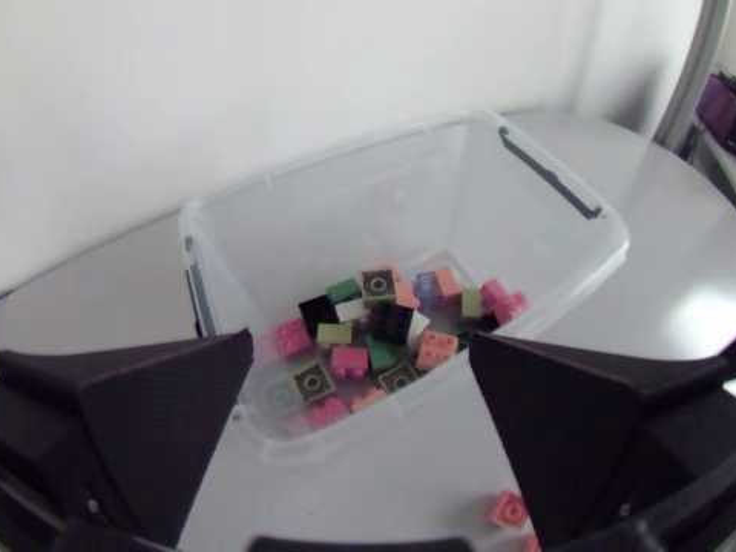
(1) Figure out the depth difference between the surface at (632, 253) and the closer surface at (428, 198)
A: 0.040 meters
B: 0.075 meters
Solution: B
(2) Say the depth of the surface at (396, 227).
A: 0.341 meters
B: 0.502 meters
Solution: A
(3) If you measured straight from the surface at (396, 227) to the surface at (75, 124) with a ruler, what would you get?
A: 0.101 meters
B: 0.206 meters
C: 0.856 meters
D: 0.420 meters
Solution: D
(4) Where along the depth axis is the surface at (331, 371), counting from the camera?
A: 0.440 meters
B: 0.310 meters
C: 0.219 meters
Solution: B
